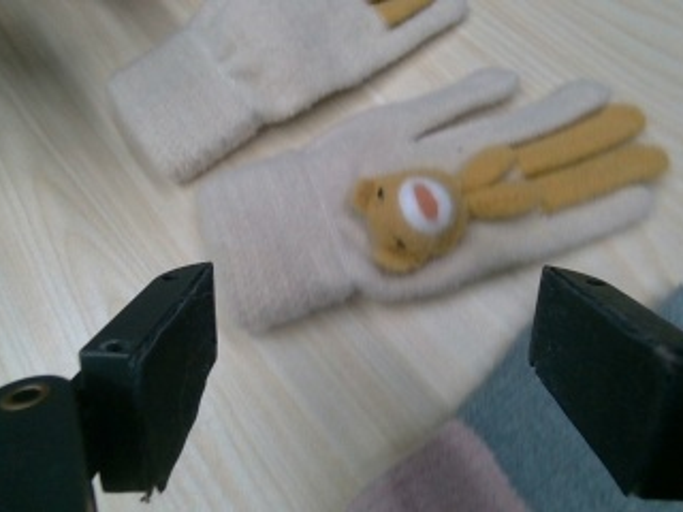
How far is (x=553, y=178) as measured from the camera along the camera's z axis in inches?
7.91

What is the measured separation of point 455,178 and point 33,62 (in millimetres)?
245

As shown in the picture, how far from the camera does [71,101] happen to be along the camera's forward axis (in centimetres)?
24.4

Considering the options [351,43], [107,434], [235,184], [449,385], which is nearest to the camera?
[107,434]

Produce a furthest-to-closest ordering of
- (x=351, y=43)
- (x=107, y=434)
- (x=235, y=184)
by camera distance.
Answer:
(x=351, y=43), (x=235, y=184), (x=107, y=434)

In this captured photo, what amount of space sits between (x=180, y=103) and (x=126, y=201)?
0.054m

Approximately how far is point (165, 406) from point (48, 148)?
0.217 m

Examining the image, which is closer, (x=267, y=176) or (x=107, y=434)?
(x=107, y=434)

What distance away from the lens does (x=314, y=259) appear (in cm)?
18.3

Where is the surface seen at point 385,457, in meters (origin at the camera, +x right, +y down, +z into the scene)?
(0.016, 0.074, 0.169)

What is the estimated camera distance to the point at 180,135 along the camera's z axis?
215 millimetres

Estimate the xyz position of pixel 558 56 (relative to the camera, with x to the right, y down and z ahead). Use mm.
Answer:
(111, -102, 239)

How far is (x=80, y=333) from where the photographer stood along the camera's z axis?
192 mm

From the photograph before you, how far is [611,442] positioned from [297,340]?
0.128m

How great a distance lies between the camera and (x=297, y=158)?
20.7cm

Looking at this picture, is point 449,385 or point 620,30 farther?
point 620,30

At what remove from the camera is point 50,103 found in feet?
0.802

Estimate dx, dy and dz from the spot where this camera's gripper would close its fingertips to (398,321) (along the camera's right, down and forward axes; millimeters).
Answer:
(17, 18, 77)

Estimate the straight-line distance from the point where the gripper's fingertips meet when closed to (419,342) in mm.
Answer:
81

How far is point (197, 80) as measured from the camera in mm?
225

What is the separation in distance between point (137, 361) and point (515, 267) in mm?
166

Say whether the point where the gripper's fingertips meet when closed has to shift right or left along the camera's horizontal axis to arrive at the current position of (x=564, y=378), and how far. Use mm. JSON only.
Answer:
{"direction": "right", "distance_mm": 36}

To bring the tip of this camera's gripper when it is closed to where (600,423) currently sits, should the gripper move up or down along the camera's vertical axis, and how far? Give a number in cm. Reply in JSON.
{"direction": "down", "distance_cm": 1.9}

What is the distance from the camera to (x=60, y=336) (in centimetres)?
19.2

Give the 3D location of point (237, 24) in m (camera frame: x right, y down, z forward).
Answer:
(-0.051, -0.115, 0.227)

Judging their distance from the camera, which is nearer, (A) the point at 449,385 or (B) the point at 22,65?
(A) the point at 449,385

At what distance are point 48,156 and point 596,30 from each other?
0.291 meters
